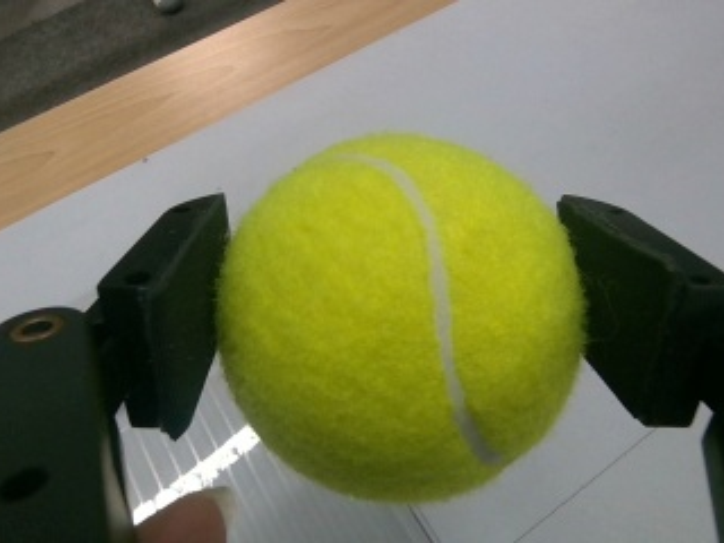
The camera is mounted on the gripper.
Please report the distance between the lens and the tennis ball at (401,317).
around 0.077 meters
Measured from the camera, is the spot at (483,394) farther than the spot at (80,519)? Return a boolean.
true
How much distance lies between the tennis ball at (401,317) and the spot at (80,519), point to point?
around 0.048 meters
Tell me the distance from the viewpoint to the spot at (403,247).
around 0.080 meters
